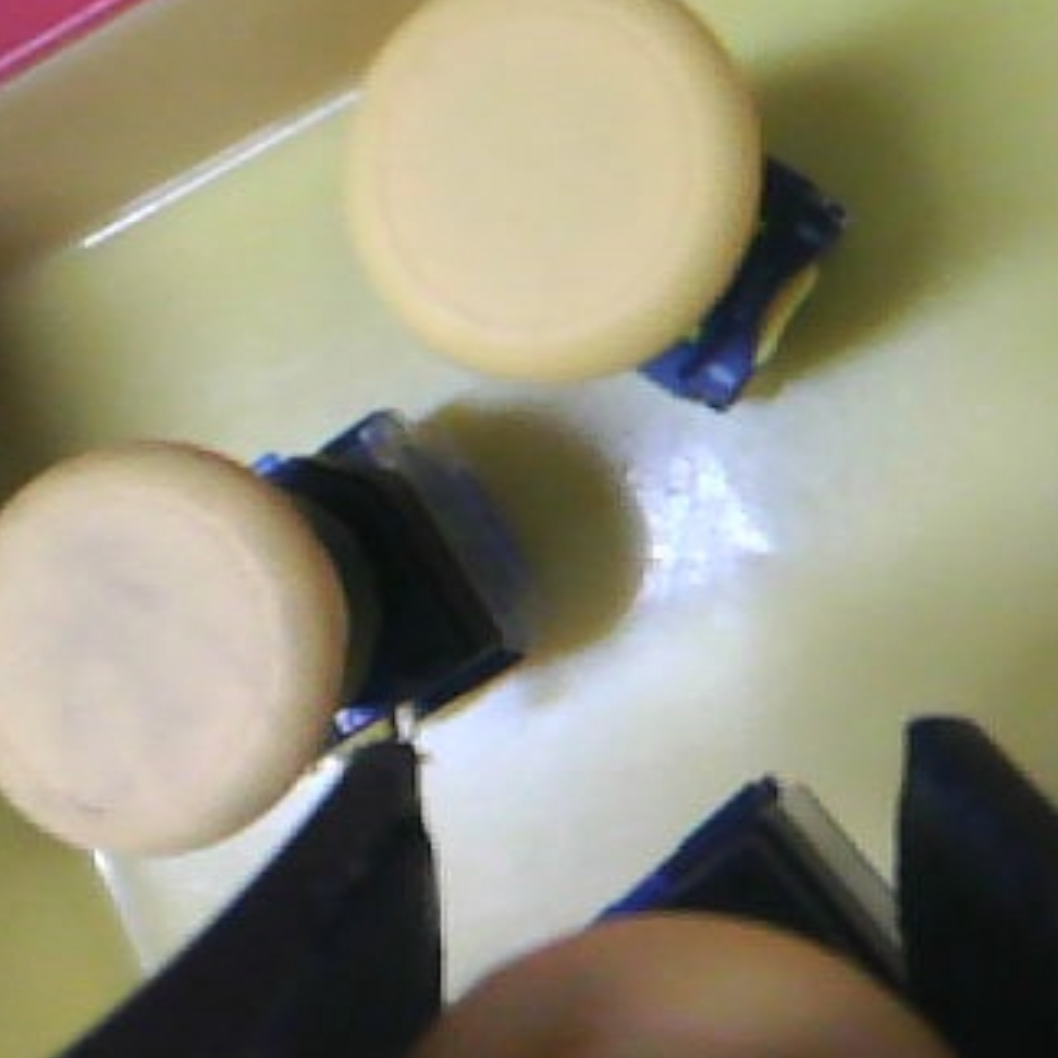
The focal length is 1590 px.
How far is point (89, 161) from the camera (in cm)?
22.3
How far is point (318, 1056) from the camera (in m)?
0.080
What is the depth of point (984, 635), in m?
0.210
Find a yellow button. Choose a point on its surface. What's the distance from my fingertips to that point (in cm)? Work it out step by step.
Where the fingertips would meet: at (682, 857), depth ≈ 11.7 cm
Yellow button: at (556, 164), depth ≈ 14.3 cm
Ahead = object depth - fingertip depth = 14.3 - 11.7 = 2.6 cm
Right of the fingertips ≈ -1.1 cm
Down from the fingertips ≈ -5.5 cm
Straight-line distance = √(ahead² + right² + down²) = √(2.6² + (-1.1)² + (-5.5)²) = 6.2 cm
